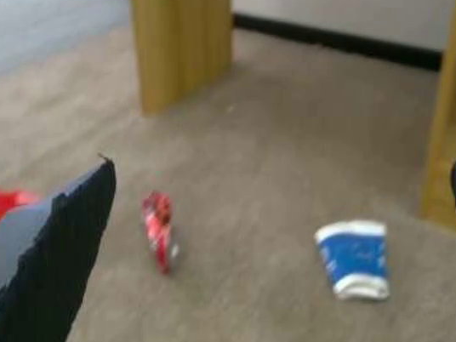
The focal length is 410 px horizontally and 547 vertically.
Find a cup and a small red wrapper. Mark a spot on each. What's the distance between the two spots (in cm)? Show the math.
Cup: pixel (356, 258), depth ≈ 61.5 cm
Small red wrapper: pixel (159, 228), depth ≈ 65.8 cm
Offset across the image ≈ 30.9 cm
Depth offset = 65.8 - 61.5 = 4.3 cm
Straight-line distance = √(offset across the image² + depth offset²) = √(30.9² + 4.3²) = 31.2 cm
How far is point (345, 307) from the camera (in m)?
0.580
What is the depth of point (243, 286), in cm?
61.4
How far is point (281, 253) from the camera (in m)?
0.664
